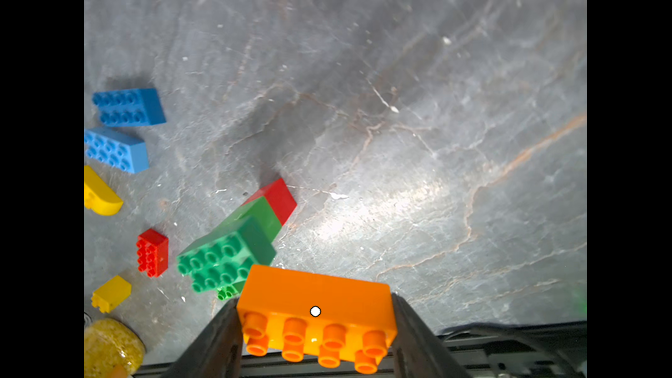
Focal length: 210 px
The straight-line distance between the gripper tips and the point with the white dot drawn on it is 1.2 cm.
